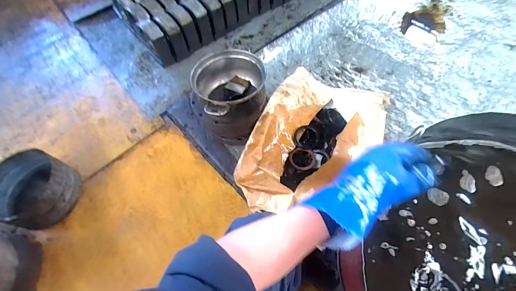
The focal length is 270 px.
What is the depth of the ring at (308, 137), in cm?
94.4
